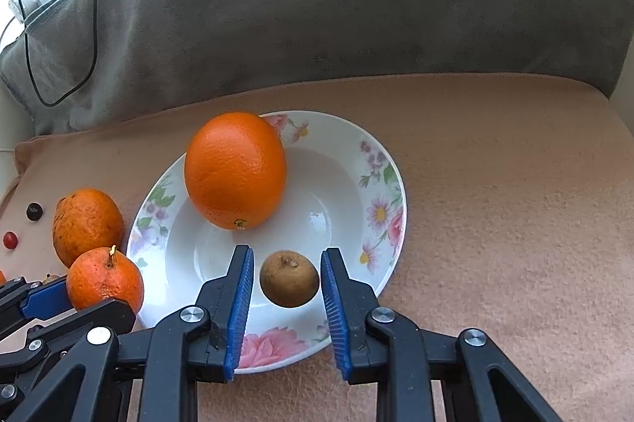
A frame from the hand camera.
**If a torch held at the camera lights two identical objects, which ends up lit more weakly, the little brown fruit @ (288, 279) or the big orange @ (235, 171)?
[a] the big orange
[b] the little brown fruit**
a

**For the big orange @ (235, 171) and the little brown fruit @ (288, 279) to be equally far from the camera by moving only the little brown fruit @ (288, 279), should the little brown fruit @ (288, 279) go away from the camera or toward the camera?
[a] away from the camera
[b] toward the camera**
a

